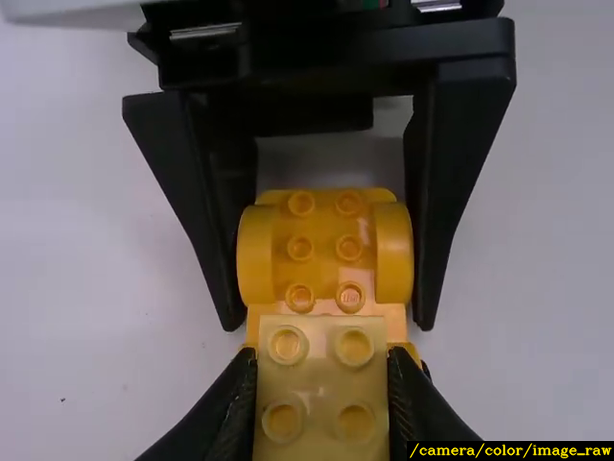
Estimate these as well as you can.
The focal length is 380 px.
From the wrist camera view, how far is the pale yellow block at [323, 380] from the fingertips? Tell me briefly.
I estimate 0.2 inches.
